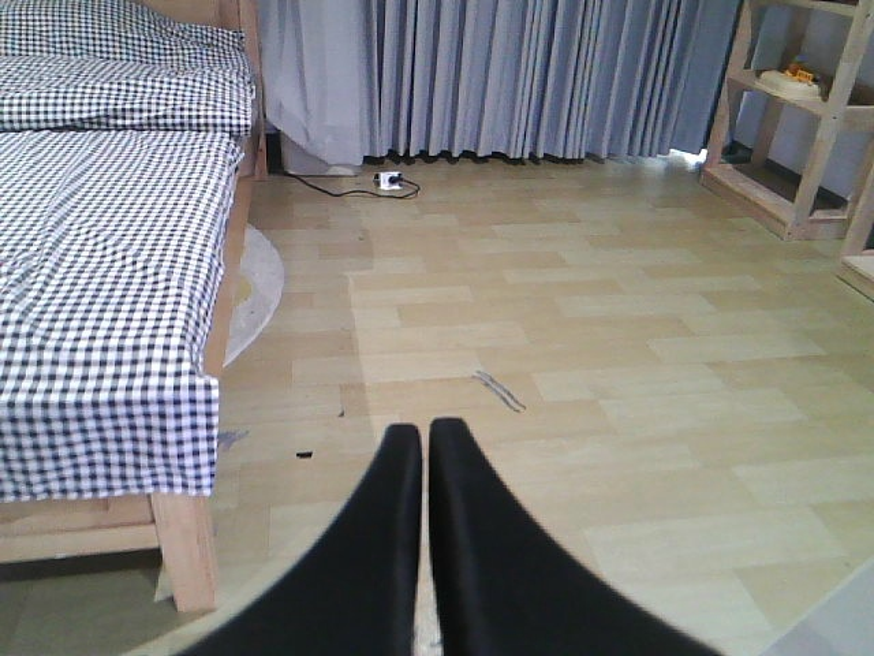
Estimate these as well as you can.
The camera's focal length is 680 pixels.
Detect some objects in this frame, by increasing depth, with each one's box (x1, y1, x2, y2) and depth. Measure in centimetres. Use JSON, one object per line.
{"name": "wooden bed", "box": [0, 0, 266, 612], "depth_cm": 101.0}
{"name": "checkered bedspread", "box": [0, 131, 240, 502], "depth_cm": 118.1}
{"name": "checkered bedspread", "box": [0, 56, 254, 135], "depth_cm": 173.1}
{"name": "wooden shelf", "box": [702, 0, 874, 239], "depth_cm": 257.5}
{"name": "gray curtain", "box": [261, 0, 737, 164], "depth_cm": 279.8}
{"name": "white power adapter", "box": [374, 171, 403, 190], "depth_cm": 288.9}

